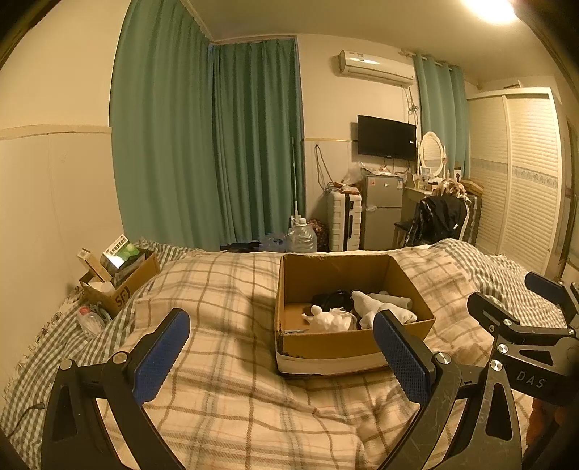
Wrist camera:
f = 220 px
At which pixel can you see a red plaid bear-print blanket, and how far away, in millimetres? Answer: no red plaid bear-print blanket in view
distance camera the plaid blanket at pixel (224, 409)
Report lengths in millimetres. Answer: 196mm
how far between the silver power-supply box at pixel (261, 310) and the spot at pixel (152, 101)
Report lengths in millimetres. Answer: no silver power-supply box in this image
Estimate the distance between the camera and the cardboard box at pixel (347, 347). Report lengths in millimetres. Answer: 245mm
